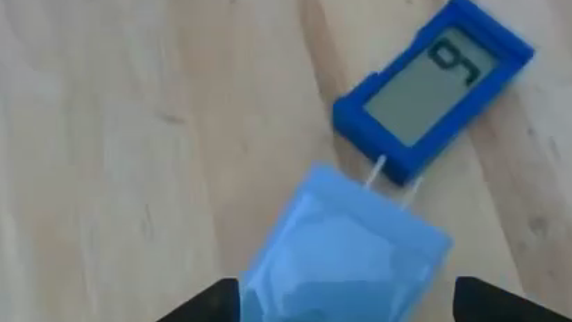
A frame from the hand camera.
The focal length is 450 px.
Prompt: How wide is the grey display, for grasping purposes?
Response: 2.1 centimetres

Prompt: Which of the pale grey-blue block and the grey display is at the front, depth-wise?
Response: the pale grey-blue block

